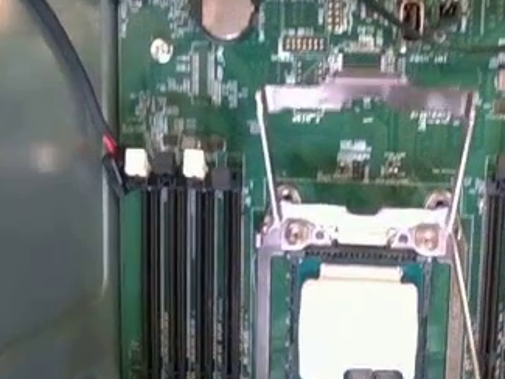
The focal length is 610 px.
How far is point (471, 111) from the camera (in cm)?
21.8
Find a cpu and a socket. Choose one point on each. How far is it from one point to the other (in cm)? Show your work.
Cpu: pixel (361, 330), depth ≈ 22.3 cm
Socket: pixel (269, 344), depth ≈ 23.2 cm
Difference in the image plane ≈ 3.5 cm
Depth difference = 23.2 - 22.3 = 0.9 cm
Distance = sqrt(difference in the image plane^2 + depth difference^2) = sqrt(3.5^2 + 0.9^2) = 3.6 cm
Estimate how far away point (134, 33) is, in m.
0.22
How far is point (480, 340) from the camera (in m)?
0.23
